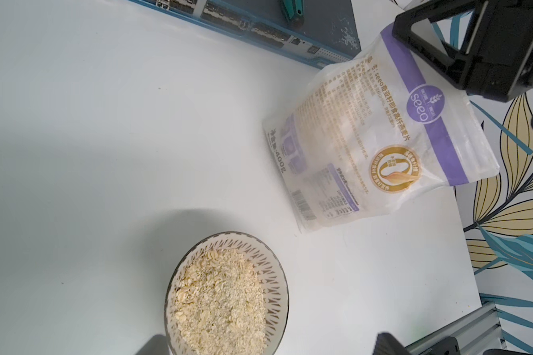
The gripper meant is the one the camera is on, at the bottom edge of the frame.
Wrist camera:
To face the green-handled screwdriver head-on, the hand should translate 0.024 meters to the right and 0.137 meters up.
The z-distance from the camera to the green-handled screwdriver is 0.351 meters.
